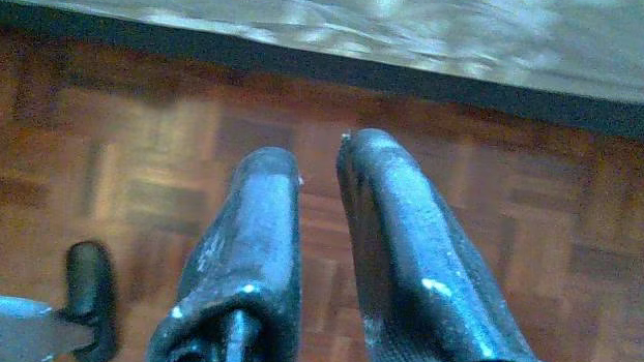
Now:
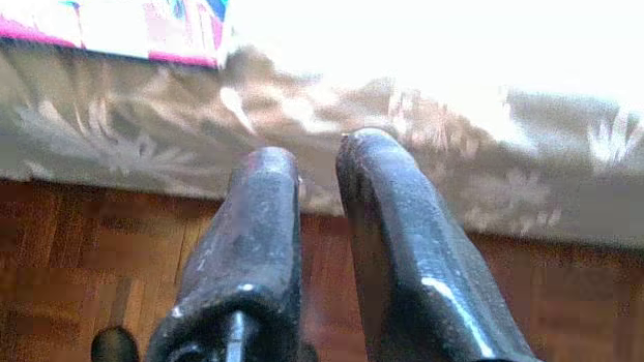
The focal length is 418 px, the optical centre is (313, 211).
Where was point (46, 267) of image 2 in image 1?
[8, 127]
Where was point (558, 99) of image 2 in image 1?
out of view
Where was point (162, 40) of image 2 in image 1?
out of view
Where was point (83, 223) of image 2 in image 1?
[49, 82]
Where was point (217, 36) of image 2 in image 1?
out of view
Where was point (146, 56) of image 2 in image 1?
out of view
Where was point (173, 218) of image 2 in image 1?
[150, 81]
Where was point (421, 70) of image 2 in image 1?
out of view
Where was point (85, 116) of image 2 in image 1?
out of view
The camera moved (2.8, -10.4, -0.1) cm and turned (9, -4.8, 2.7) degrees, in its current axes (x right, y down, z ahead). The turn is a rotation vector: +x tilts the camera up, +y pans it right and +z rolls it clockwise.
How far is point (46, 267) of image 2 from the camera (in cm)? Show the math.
Match in image 1: (8, 127)
Lens distortion: small
Without the rotation = (8, 127) rotated by (-9, 4.8, -2.7) degrees = (61, 209)
Shift in y = 209 - 267 = -58 px
Pixels from centre = 209 - 211 = -2 px
Depth = (focal length × move down - pixels from centre × move ahead) / shift = (418 × (-10.4) - (-2) × (-0.1)) / (-58) = (-4347.2 - 0.2) / (-58) = -4347.4 / (-58) = 75.0 cm
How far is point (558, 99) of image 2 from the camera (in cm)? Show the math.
Match in image 1: out of view, so can't triangulate
Depth ≈ 32.0 cm
